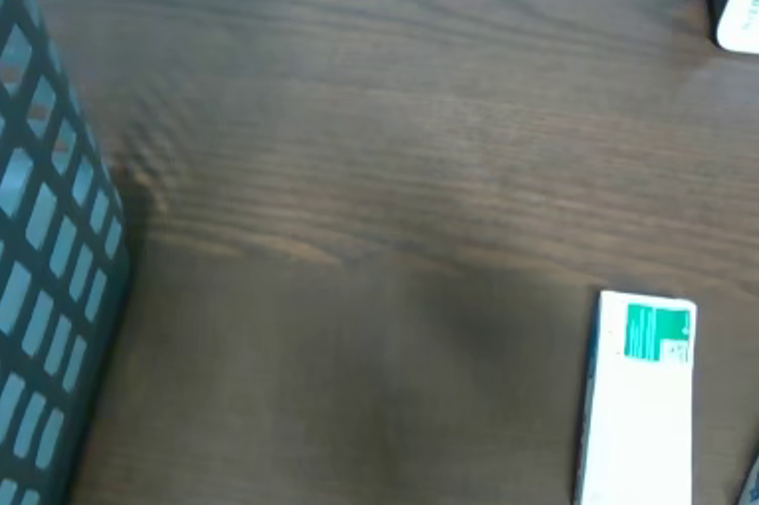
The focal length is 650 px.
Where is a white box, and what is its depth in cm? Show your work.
Pixel: (637, 432)
Edge pixels: (586, 408), (690, 419)
Size in pixels = √((690 − 586)² + (419 − 408)²) = 105 px
Real size ≈ 5.2 cm
Depth = focal length × real size ÷ size in pixels = 650 × 5.2 ÷ 105 = 32.2 cm
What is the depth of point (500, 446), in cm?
33.8
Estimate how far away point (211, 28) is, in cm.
45.8
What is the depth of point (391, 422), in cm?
34.1
